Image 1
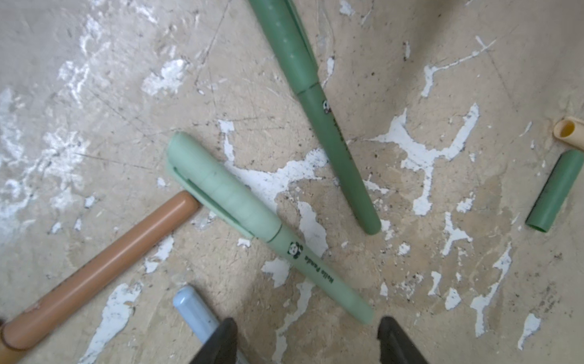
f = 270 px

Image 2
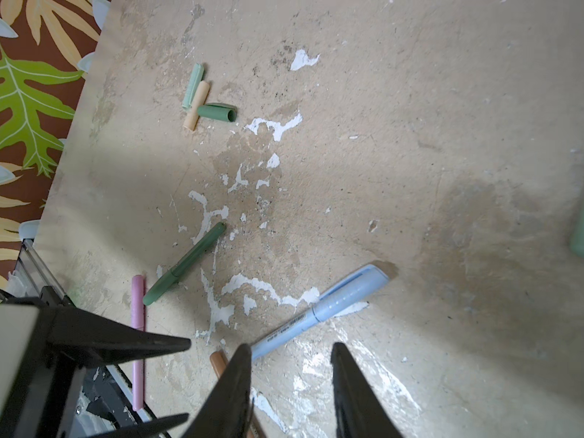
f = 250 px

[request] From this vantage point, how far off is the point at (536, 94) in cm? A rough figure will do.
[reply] Roughly 15 centimeters.
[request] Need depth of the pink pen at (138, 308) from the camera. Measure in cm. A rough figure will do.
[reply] Roughly 29 centimeters.
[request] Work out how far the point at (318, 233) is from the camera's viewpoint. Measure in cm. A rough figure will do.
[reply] Roughly 20 centimeters.
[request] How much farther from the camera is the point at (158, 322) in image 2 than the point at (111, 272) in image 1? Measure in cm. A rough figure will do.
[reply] 17 centimeters.
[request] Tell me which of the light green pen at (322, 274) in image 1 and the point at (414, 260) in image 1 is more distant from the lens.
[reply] The point at (414, 260) in image 1.
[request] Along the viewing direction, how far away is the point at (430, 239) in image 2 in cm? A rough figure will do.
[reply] Roughly 16 centimeters.
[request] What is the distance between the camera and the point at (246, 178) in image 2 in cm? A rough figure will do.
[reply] Roughly 25 centimeters.
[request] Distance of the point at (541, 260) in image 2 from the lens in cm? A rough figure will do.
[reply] Roughly 14 centimeters.
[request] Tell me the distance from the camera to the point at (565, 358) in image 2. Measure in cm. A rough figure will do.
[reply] Roughly 13 centimeters.
